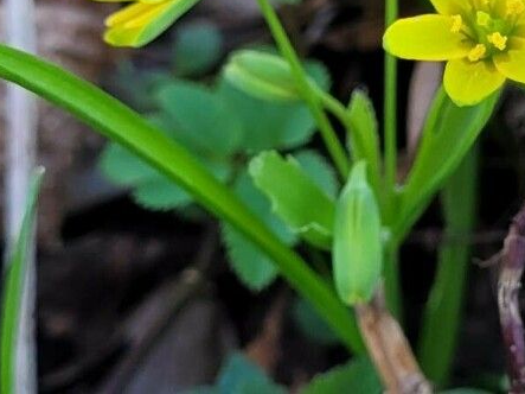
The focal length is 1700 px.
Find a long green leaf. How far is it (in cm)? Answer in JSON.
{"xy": [449, 273], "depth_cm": 26.2}
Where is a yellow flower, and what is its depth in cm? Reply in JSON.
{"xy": [485, 10], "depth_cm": 21.3}
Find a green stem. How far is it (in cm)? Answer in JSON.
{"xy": [389, 20], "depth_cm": 24.0}
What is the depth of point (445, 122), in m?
0.23
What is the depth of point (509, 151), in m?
0.28
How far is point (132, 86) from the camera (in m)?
0.30
